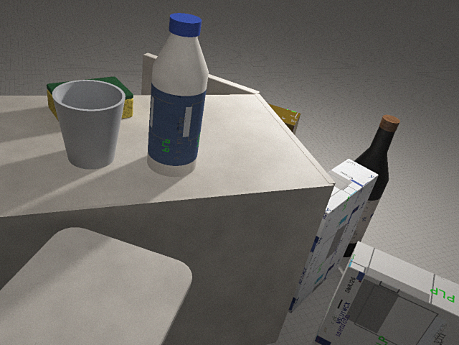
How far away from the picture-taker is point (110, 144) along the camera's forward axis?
1.487ft

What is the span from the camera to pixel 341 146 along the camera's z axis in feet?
4.155

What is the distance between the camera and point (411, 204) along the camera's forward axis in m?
1.074

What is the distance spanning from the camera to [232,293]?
57.0 centimetres

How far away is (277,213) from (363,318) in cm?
18.8

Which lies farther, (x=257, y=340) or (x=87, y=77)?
(x=87, y=77)

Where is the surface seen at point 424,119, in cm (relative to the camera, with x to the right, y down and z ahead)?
(69.5, -18.8, 152.7)

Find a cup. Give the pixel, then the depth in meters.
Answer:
(89, 126), 0.422 meters

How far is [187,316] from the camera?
567 millimetres

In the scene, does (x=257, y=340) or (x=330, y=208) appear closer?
(x=330, y=208)

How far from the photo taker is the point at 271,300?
612 millimetres

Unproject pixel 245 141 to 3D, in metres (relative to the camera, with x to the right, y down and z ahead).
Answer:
(0.021, -0.041, 0.563)

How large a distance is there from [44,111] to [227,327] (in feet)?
1.268

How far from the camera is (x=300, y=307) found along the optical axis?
2.479 feet

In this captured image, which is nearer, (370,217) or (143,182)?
(143,182)

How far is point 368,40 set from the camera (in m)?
2.276

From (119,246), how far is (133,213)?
0.046 metres

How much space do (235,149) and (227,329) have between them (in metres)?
0.268
